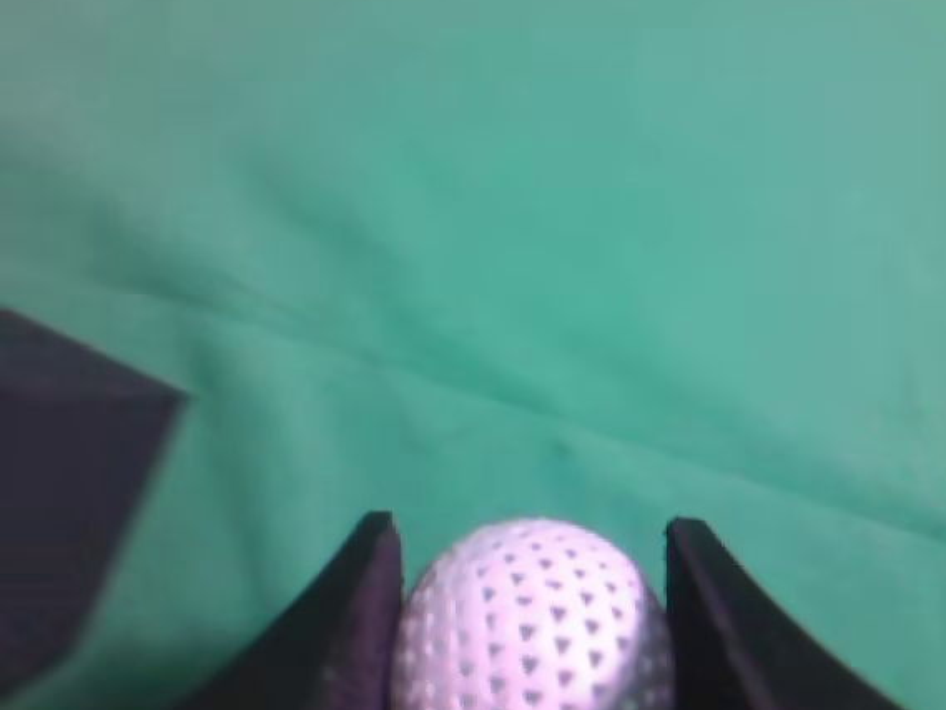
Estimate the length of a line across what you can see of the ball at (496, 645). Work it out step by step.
Real size ≈ 3.4 cm
Edge pixels: (398, 645), (669, 645)
Apparent size = 669 − 398 = 271 px
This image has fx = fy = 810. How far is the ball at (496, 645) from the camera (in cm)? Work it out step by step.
Distance = focal length × real size ÷ apparent size = 810 × 3.4 ÷ 271 = 10.2 cm
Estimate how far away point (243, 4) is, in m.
0.252
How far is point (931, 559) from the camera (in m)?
0.249
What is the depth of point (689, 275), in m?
0.253
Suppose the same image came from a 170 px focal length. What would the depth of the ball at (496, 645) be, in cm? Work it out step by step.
Distance = focal length × real size ÷ apparent size = 170 × 3.4 ÷ 271 = 2.1 cm
